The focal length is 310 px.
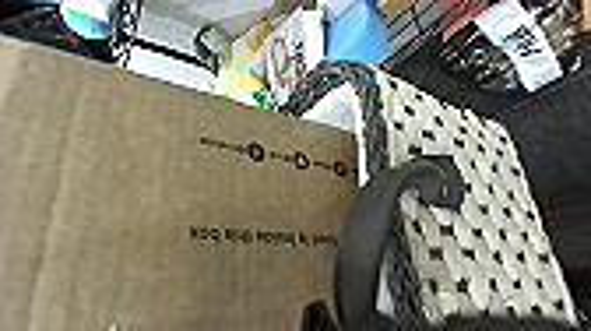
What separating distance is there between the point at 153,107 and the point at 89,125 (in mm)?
37

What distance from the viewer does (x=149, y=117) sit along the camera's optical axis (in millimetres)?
189

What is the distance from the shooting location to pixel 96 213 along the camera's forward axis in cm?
15.9

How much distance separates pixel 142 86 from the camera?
7.67 inches

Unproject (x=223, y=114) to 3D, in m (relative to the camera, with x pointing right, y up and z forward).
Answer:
(-0.045, 0.038, 0.216)

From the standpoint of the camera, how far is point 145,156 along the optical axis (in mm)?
182

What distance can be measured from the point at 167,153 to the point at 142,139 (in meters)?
0.016

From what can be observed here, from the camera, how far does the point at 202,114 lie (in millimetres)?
208

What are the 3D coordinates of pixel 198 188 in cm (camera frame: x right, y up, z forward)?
(-5.5, -1.2, 19.0)

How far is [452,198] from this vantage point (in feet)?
0.734

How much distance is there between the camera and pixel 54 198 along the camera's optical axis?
15.0cm

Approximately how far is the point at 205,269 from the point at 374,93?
17.2 centimetres

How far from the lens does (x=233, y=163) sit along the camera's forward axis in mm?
207

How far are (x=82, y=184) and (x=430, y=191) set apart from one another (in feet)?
0.698

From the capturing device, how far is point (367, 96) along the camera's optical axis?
0.770ft

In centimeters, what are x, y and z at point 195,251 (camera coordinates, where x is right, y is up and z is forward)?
(-5.2, -4.7, 17.2)

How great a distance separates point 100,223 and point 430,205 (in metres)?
0.211
